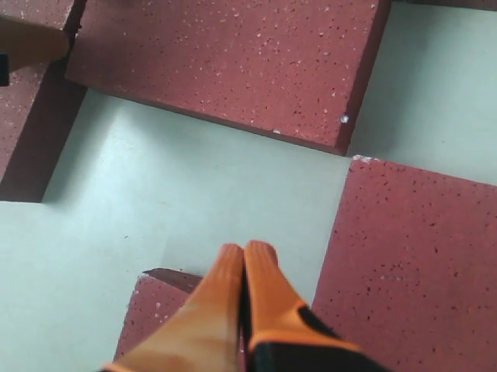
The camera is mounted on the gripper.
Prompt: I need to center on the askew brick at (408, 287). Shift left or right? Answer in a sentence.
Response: With the gripper as reference, the askew brick at (408, 287) sits to the right.

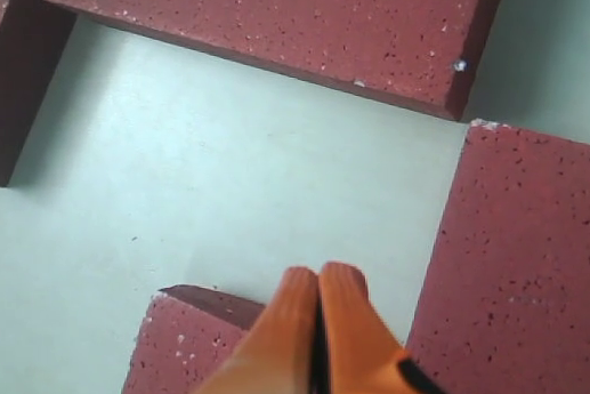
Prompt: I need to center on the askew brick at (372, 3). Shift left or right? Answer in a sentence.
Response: With the gripper as reference, the askew brick at (372, 3) sits to the right.

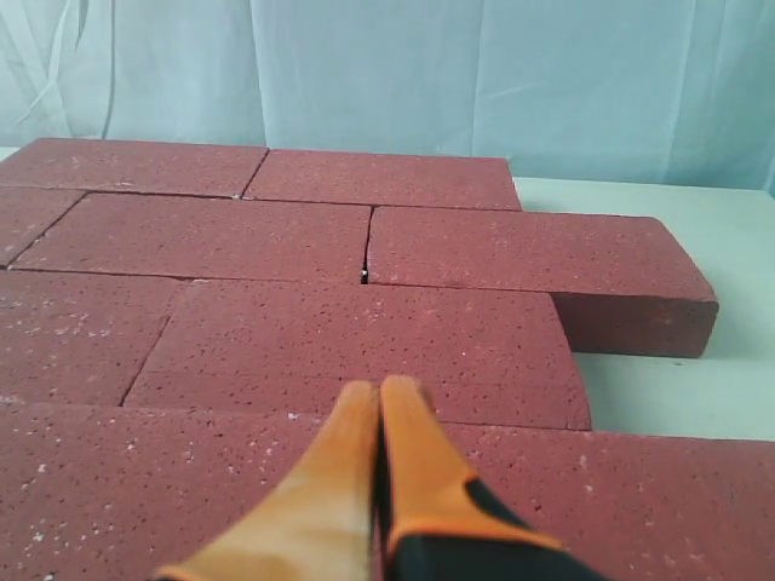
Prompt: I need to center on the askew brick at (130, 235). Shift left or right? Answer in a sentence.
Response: With the gripper as reference, the askew brick at (130, 235) sits to the left.

